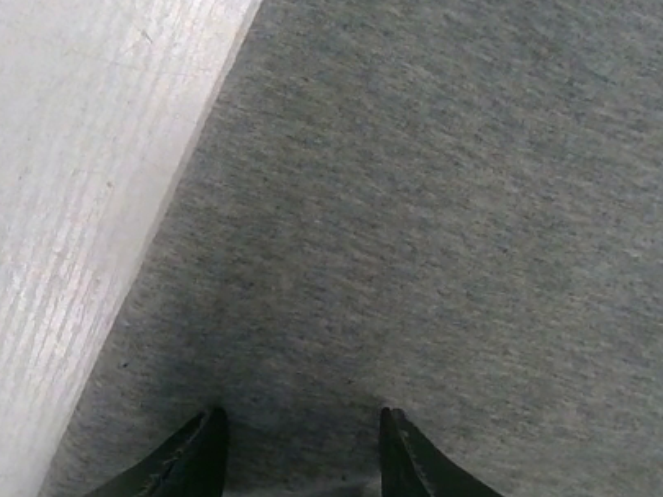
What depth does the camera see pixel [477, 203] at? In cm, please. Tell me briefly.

Approximately 14.5 centimetres.

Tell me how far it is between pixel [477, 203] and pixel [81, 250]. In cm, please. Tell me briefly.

About 8.8 centimetres, straight-line.

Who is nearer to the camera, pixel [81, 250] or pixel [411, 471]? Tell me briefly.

pixel [411, 471]

